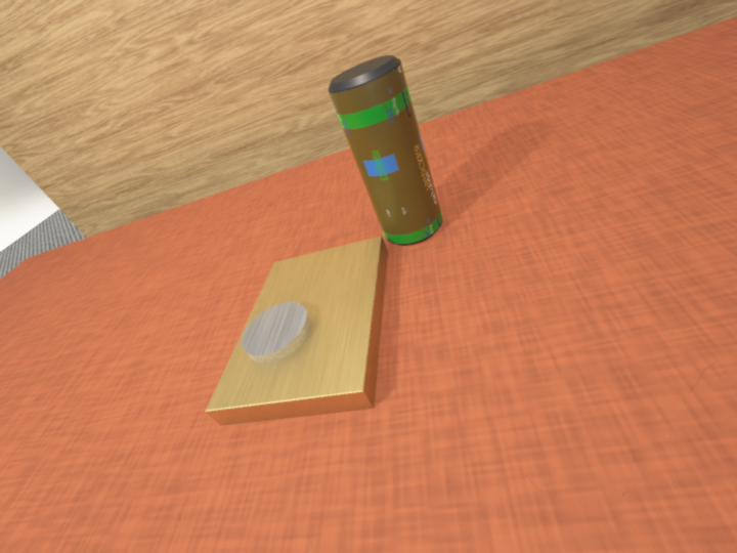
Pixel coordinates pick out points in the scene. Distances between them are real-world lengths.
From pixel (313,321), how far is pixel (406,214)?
Approx. 0.110 m
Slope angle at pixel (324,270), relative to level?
Approx. 0 degrees
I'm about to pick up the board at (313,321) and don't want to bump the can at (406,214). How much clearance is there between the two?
Approx. 0.007 m
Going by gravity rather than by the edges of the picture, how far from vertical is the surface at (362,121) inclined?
Approx. 0 degrees
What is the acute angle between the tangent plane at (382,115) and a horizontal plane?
Approx. 90 degrees
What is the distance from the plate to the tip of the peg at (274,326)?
Approx. 0.008 m
